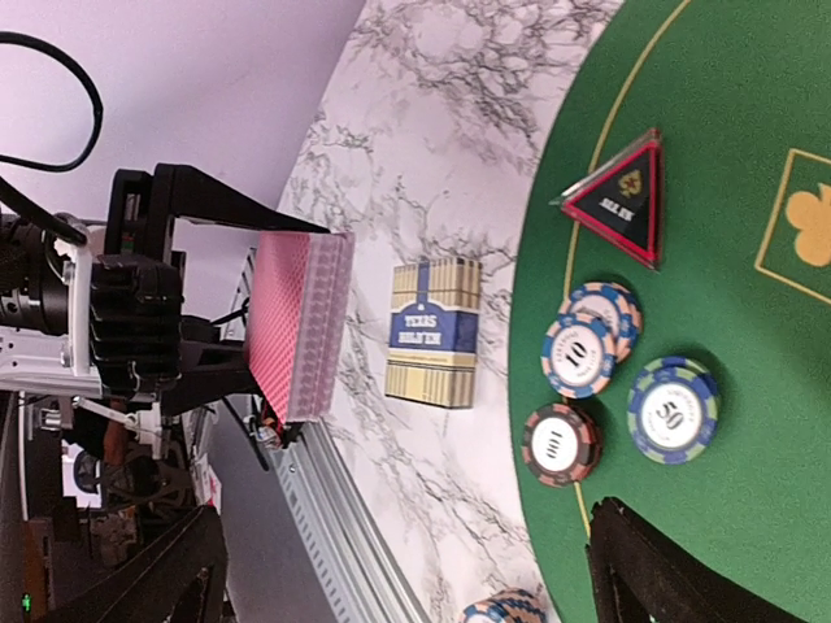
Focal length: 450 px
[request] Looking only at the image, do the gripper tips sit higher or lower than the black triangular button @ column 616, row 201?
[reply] lower
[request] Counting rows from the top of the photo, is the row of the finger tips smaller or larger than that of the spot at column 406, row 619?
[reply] smaller
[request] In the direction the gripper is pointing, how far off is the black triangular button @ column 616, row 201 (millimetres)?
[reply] 135
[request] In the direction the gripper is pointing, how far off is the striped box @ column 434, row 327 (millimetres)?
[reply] 177
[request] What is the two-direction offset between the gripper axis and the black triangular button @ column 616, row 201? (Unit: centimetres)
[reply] right 10.1, up 4.8
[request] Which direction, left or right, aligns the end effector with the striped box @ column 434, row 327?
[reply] right
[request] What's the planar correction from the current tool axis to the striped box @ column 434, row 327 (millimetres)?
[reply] right 18, down 42
